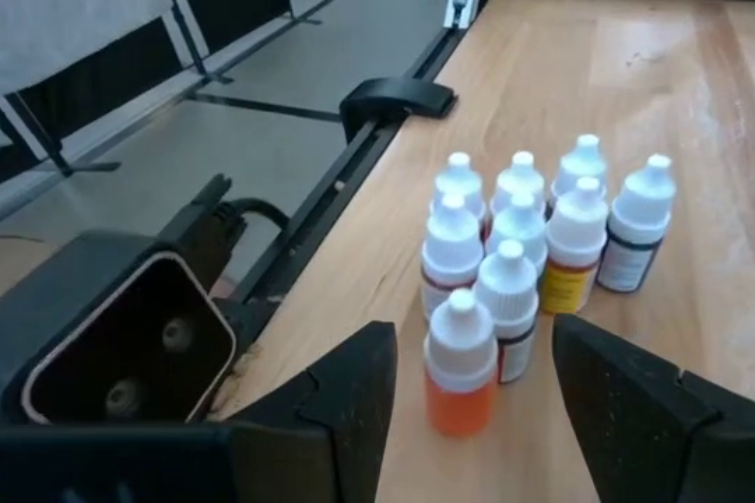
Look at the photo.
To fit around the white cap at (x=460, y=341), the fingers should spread 1.6cm.
